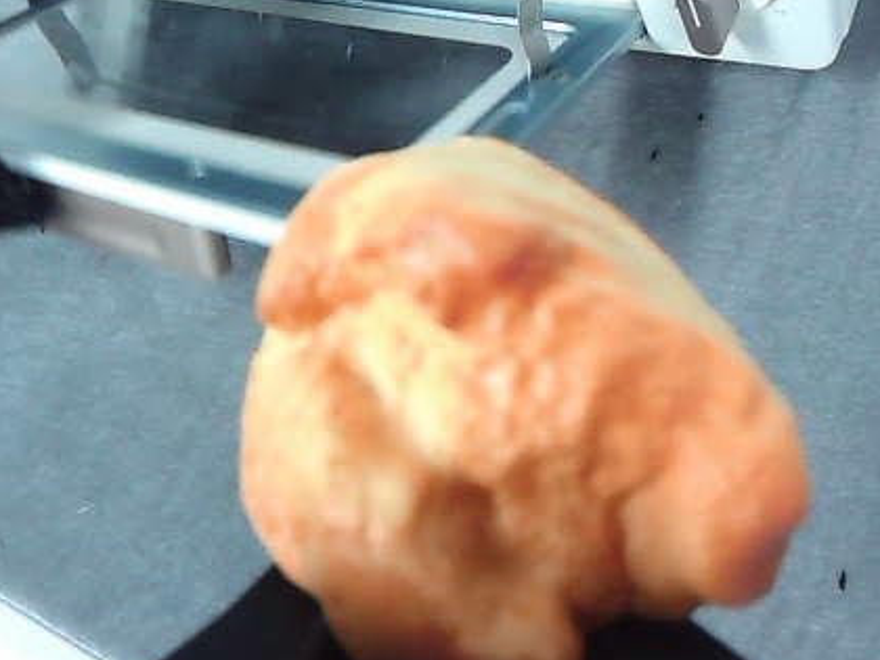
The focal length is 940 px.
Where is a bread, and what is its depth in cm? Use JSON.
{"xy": [493, 407], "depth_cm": 7.6}
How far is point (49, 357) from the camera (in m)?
0.45
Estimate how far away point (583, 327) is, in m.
0.08
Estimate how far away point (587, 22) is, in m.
0.35
